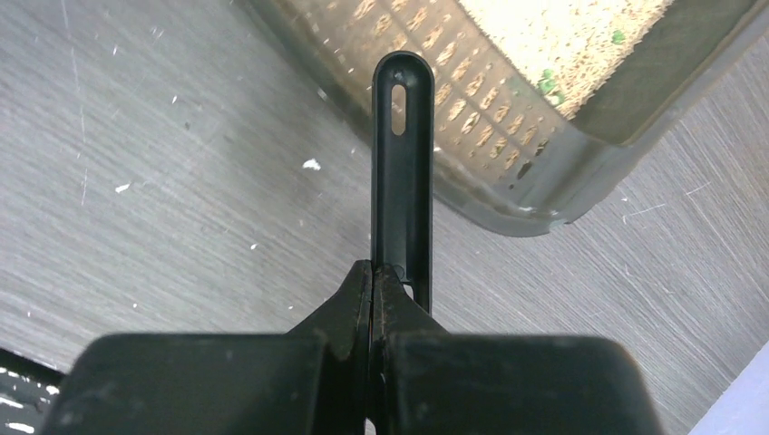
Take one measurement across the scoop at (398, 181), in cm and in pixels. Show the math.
Physical span: about 2.1 cm
Opposite edges: (372, 181), (432, 181)
Span in pixels = 432 - 372 = 60 px
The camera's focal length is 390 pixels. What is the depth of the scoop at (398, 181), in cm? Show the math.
Depth = focal length * physical span / span in pixels = 390 * 2.1 / 60 = 13.7 cm
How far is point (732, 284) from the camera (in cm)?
38.9
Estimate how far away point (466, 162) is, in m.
0.191
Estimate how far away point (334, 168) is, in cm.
24.7
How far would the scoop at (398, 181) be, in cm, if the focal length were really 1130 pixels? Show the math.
Depth = focal length * physical span / span in pixels = 1130 * 2.1 / 60 = 39.5 cm
